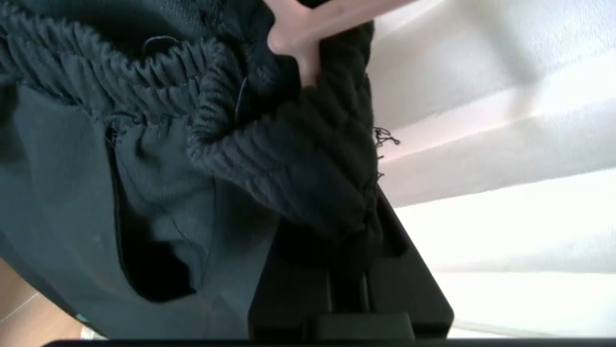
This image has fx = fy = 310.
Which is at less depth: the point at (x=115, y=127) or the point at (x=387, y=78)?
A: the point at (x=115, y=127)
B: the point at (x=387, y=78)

A

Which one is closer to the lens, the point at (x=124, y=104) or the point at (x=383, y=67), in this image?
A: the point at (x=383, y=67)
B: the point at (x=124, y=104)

B

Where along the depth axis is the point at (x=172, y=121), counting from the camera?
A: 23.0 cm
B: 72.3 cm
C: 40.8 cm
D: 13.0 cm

D

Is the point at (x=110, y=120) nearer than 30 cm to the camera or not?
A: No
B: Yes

B

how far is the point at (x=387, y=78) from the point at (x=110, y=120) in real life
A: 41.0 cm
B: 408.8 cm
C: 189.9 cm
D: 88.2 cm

A

